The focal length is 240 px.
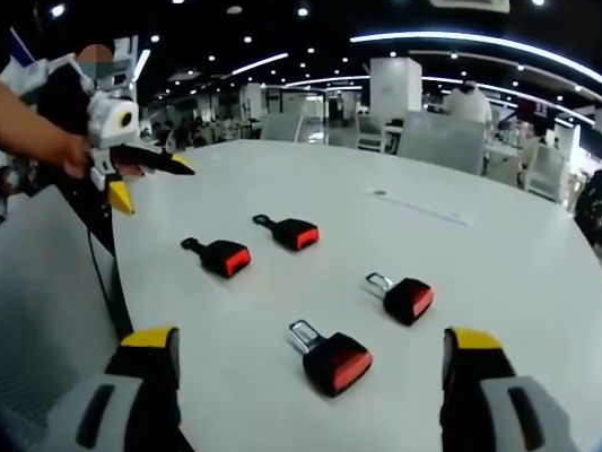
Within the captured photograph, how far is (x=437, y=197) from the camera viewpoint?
1.923ft

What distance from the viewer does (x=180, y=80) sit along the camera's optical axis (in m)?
5.26

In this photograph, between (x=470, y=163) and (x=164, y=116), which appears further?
(x=164, y=116)

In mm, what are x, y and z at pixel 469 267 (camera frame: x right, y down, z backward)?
(271, 67, -310)

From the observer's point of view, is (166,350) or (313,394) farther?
(313,394)

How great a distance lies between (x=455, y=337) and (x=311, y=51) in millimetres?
6377

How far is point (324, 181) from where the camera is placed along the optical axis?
0.71 meters

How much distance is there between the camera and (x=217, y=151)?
4.504 ft

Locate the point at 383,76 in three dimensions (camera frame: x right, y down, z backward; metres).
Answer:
(1.838, -3.333, -4.315)

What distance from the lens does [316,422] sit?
14.6 cm

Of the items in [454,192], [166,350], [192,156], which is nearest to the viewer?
[166,350]

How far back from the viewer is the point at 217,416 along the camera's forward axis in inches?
5.74

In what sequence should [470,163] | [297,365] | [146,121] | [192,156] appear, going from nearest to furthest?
[297,365] < [470,163] < [192,156] < [146,121]

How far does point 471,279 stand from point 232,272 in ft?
1.16

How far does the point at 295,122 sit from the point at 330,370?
5.613ft

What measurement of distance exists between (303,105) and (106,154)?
266.95 inches

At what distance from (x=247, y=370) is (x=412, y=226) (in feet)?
1.28

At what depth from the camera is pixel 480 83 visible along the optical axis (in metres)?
3.97

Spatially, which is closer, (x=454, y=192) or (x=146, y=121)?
(x=454, y=192)

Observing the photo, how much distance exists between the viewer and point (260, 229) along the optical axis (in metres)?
0.44

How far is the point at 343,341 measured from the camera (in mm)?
192

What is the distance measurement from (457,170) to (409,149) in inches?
10.96

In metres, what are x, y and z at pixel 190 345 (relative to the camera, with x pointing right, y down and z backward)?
(-0.119, 0.129, -0.214)
